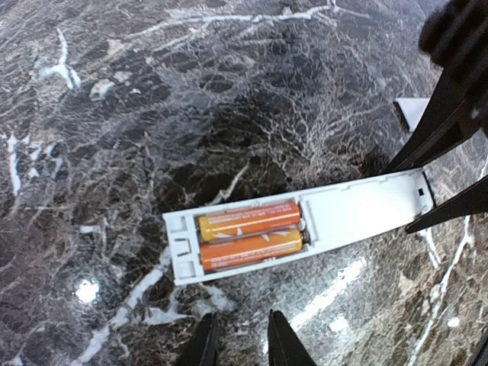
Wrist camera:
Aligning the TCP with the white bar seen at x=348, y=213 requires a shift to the right.
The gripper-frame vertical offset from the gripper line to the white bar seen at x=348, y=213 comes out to 1.1 in up.
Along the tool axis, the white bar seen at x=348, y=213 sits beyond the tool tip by 1.4 in.
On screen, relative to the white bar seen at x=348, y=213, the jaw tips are lower.
